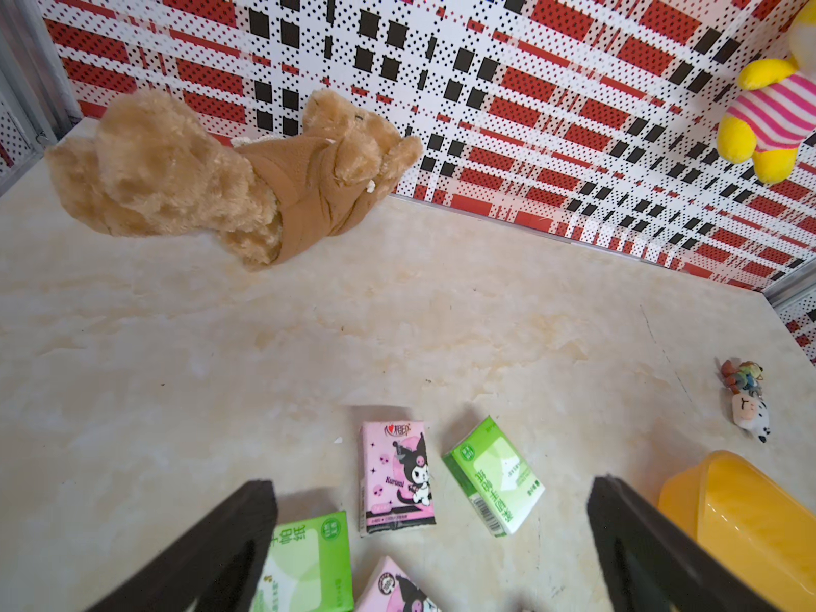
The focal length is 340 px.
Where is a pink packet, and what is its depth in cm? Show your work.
Position in the image: (397, 477)
Edge pixels: (361, 478), (428, 470)
Span in the image = sqrt((428 - 361)**2 + (478 - 470)**2) = 67 px
Real span ~ 5.2 cm
Depth = focal length * real span / span in the image = 340 * 5.2 / 67 = 26.4 cm
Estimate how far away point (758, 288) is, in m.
0.699
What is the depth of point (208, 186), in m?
0.227
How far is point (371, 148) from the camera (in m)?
0.293
